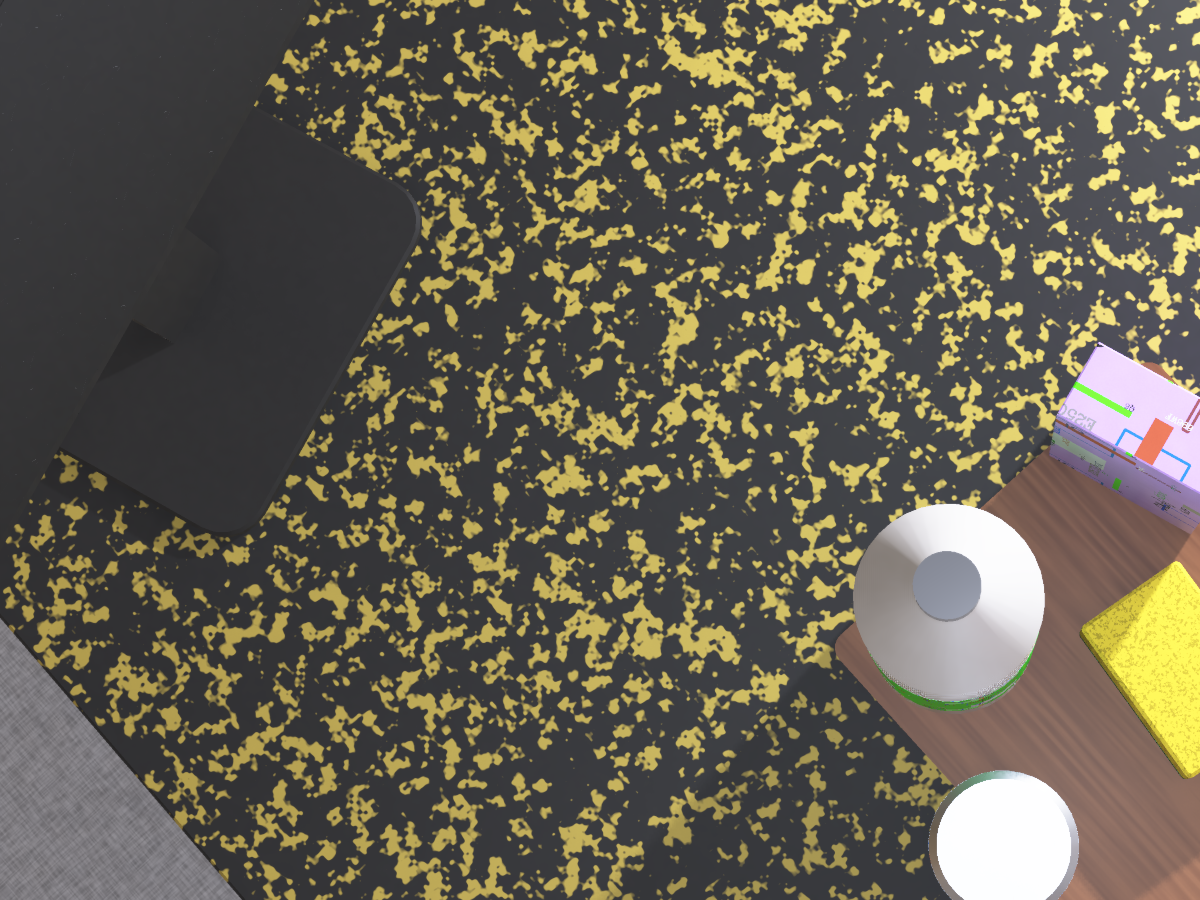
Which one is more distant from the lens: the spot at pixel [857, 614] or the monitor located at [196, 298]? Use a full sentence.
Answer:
Between the spot at pixel [857, 614] and the monitor located at [196, 298], the one lying at greater depth is the monitor located at [196, 298].
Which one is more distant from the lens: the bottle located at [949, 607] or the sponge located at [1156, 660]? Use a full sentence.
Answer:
Between the bottle located at [949, 607] and the sponge located at [1156, 660], the one lying at greater depth is the sponge.
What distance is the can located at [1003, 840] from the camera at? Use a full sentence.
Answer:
Along the camera's viewing axis, the can located at [1003, 840] is 5.1 ft out.
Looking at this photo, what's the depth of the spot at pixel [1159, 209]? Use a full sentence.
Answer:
The depth of the spot at pixel [1159, 209] is 5.6 ft.
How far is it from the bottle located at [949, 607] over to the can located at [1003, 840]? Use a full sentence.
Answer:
The distance separating the bottle located at [949, 607] and the can located at [1003, 840] is roughly 0.7 ft.
